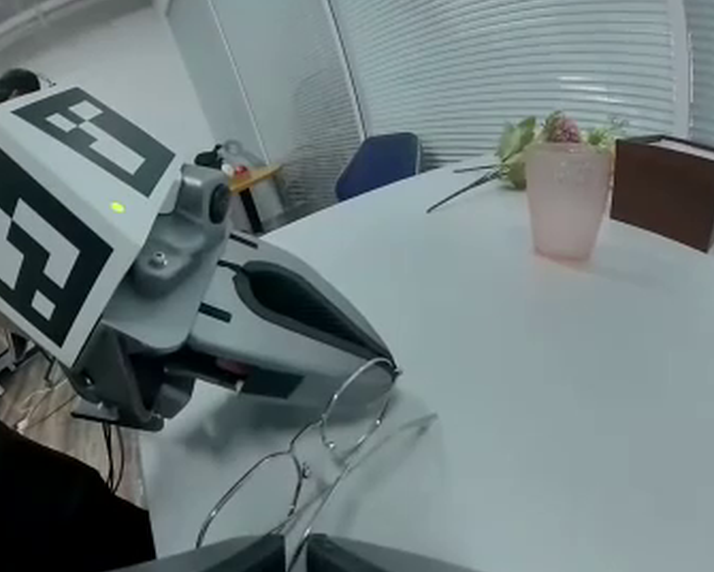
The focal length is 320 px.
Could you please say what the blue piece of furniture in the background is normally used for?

Sitting on

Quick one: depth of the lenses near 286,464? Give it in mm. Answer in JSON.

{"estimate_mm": 162}

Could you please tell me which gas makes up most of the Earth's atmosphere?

Nitrogen

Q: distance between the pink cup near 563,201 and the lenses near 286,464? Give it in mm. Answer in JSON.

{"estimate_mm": 309}

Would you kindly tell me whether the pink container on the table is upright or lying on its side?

Upright

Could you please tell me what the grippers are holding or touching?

A pair of thin-framed glasses

